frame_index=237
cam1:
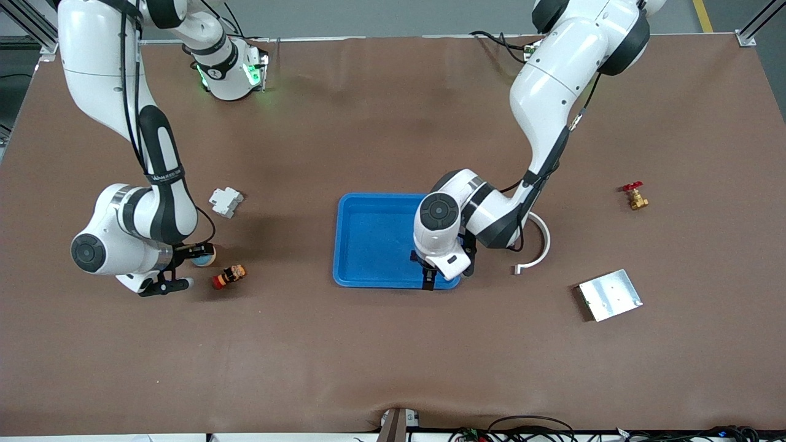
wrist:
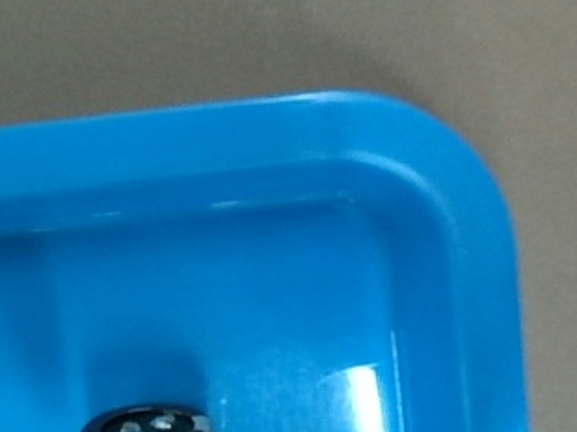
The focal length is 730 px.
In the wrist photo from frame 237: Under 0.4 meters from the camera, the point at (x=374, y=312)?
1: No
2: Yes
2

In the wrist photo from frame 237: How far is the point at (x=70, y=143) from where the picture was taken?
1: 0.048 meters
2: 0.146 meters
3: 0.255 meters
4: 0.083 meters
2

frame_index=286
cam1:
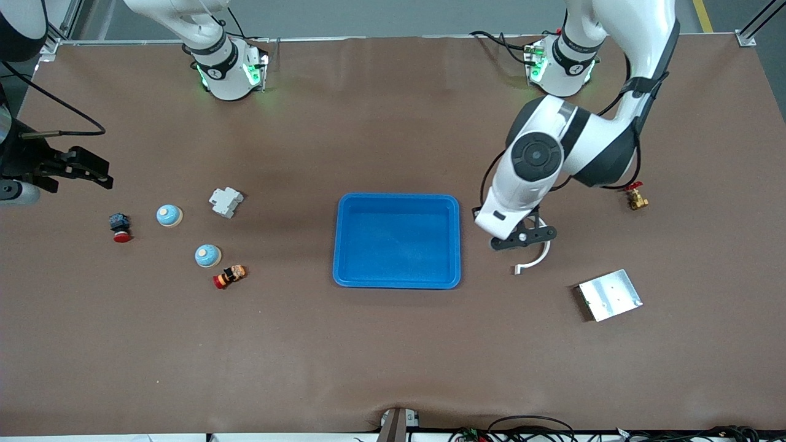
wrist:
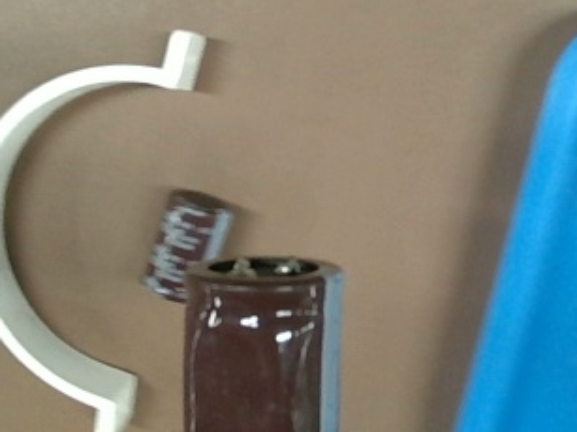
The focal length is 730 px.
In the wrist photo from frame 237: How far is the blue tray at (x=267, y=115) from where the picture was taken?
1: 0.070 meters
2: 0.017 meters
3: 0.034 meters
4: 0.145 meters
4

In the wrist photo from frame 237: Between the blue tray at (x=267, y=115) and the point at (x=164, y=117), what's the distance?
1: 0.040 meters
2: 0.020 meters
2

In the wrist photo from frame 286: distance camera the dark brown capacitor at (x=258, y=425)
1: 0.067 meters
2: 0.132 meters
2

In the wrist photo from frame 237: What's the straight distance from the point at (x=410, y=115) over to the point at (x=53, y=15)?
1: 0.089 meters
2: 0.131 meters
1

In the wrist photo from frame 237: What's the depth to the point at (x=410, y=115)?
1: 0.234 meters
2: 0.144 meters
2

